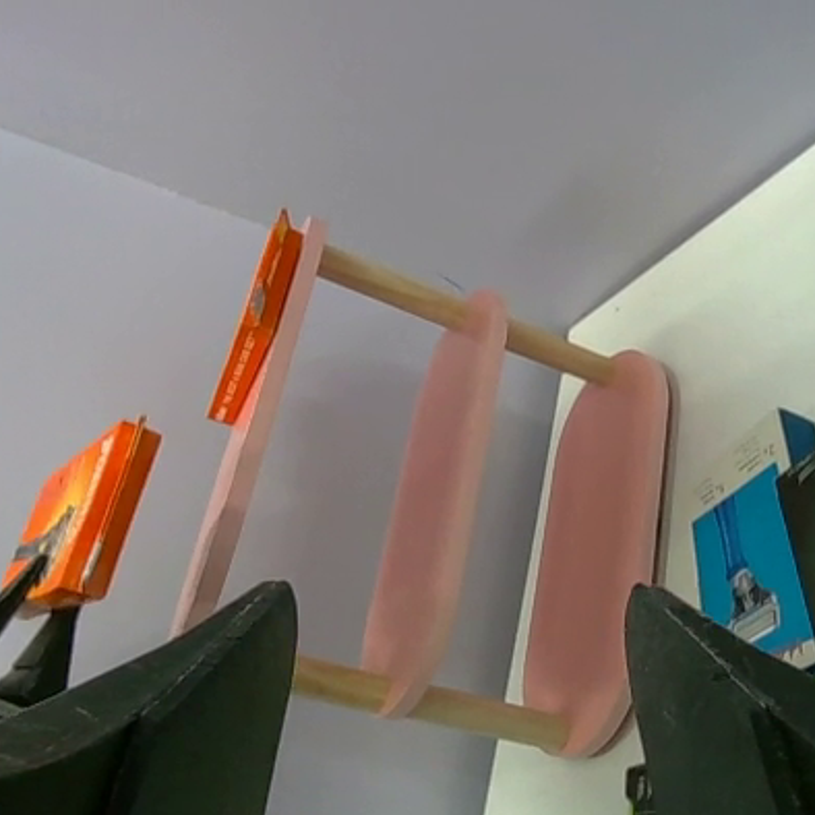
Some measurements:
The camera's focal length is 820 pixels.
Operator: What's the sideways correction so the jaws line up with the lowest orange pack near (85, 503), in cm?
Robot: Left 20.1 centimeters
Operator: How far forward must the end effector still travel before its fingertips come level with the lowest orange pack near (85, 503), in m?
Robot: 0.194 meters
